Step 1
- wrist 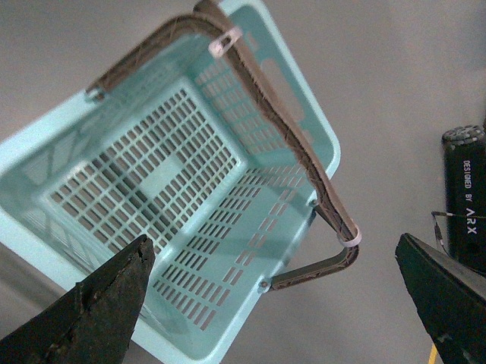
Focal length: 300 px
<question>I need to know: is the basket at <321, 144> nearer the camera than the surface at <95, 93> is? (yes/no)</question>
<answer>No.</answer>
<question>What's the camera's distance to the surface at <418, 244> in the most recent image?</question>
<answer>Looks like 0.092 meters.</answer>
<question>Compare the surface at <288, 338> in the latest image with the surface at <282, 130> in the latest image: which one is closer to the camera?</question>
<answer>I'd say the surface at <282, 130> in the latest image.</answer>
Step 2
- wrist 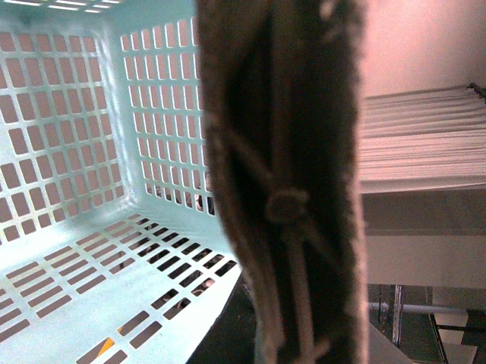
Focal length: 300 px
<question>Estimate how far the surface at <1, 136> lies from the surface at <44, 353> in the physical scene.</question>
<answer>It's about 0.170 meters.</answer>
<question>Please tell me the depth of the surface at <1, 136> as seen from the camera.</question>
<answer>Close to 0.244 meters.</answer>
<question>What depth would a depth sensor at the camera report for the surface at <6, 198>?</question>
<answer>The camera is 0.257 meters from the surface at <6, 198>.</answer>
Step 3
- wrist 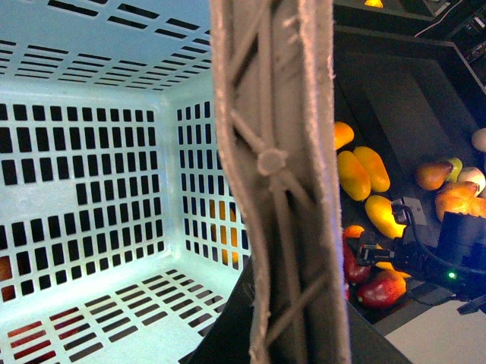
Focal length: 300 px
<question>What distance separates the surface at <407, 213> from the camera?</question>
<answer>It's roughly 0.593 meters from the lens.</answer>
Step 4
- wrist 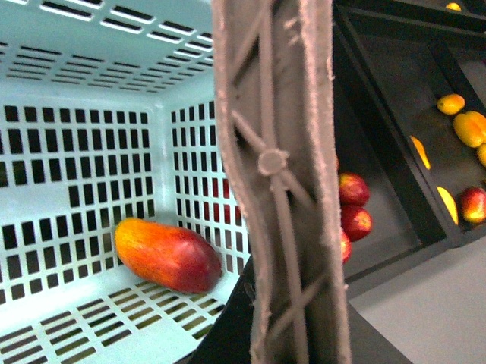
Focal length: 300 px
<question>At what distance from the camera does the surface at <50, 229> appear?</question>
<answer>Roughly 0.289 meters.</answer>
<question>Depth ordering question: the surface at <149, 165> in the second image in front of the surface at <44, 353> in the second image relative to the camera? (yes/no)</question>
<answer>No.</answer>
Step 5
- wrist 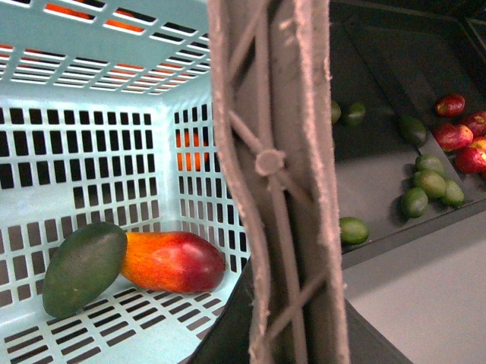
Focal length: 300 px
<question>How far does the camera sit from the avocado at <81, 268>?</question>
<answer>Depth: 0.254 meters.</answer>
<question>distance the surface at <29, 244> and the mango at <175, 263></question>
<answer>My estimate is 0.130 meters.</answer>
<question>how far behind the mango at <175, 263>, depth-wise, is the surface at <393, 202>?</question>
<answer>0.425 meters.</answer>
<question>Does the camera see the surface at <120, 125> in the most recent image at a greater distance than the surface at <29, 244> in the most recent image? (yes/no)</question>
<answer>Yes.</answer>
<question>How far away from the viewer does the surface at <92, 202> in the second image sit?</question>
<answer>Depth: 0.314 meters.</answer>
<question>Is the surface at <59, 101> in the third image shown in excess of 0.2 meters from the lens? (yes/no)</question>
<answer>Yes.</answer>
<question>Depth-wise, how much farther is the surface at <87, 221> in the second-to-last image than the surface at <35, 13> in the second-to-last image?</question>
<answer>Around 0.145 meters deeper.</answer>
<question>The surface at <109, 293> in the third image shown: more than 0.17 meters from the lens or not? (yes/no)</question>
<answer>Yes.</answer>
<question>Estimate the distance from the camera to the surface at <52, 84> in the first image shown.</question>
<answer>The depth is 0.395 meters.</answer>
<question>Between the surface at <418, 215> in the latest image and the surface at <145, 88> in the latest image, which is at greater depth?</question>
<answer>The surface at <418, 215> in the latest image is the farther one.</answer>
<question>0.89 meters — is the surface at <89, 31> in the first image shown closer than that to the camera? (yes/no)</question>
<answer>Yes.</answer>
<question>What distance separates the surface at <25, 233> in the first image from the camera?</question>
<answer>0.229 meters from the camera.</answer>
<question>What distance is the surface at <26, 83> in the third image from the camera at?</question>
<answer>Somewhere near 0.253 meters.</answer>
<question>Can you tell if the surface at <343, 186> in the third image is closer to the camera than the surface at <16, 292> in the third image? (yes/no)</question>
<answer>No.</answer>
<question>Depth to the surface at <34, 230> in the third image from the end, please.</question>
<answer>Estimated at 0.269 meters.</answer>
